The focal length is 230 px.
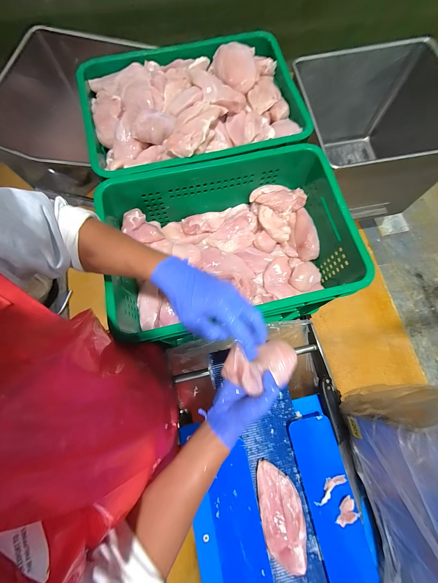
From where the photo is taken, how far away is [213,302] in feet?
0.960

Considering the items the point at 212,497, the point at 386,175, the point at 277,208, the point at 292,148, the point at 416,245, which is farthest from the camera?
the point at 416,245

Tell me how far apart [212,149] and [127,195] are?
0.226 m

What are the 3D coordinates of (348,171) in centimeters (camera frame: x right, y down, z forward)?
(53.1, -49.4, 96.3)

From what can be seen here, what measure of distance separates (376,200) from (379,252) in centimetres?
45.4

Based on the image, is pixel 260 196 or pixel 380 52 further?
pixel 380 52

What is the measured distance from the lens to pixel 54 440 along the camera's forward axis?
7.77 inches

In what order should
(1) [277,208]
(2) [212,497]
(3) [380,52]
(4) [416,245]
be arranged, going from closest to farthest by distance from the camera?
(2) [212,497] < (1) [277,208] < (3) [380,52] < (4) [416,245]

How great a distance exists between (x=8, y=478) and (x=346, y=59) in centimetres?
178.3

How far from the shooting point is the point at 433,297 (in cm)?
146.9

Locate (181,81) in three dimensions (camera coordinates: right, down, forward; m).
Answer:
(-0.093, -0.523, 0.582)

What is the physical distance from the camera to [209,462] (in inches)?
13.55

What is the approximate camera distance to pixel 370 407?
18.64 inches

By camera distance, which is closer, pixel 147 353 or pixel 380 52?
pixel 147 353

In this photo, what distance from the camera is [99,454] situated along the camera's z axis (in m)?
0.227

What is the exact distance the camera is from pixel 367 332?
1.438 m

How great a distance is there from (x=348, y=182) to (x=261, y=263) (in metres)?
0.716

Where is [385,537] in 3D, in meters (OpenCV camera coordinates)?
(0.309, 0.456, 0.433)

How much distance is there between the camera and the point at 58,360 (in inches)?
8.58

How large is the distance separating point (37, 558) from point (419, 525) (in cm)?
48.8

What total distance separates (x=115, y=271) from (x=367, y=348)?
1522mm

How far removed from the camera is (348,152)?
5.205 ft

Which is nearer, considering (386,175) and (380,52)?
(386,175)
